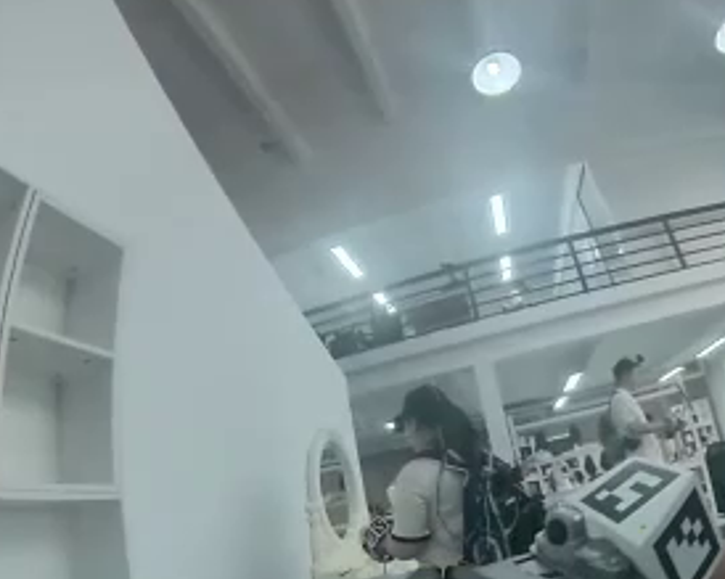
Of pixel 109,265 and pixel 400,136, the one nearer the lens is pixel 109,265.
Straight-line distance, pixel 691,48 to pixel 400,136: 4.28 m.
Pixel 228,440 is at a depth of 1.55 m.
The camera is separated from pixel 355,244 by 6.04 m.
From where the picture was taken, pixel 631,218 is about 4.89 m away.
The z-distance from the camera to pixel 350,117 is 5.55 m.
The distance between the camera and pixel 691,48 comes out to 4.16 m.
